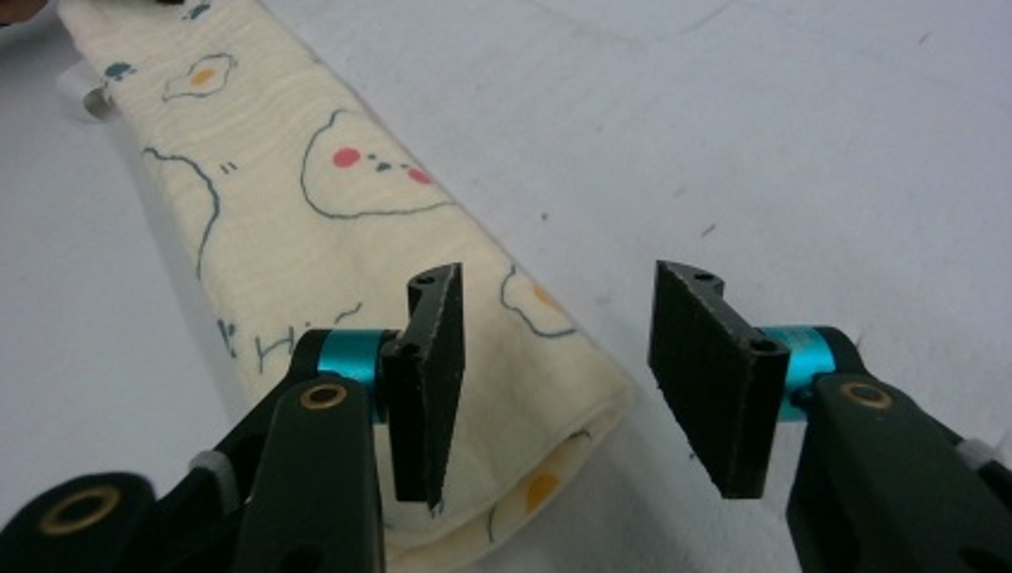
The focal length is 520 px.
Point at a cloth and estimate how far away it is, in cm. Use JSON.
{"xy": [313, 216], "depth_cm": 14.5}
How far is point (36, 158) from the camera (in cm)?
23.6
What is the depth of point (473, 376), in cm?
10.1
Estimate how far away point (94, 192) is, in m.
0.21
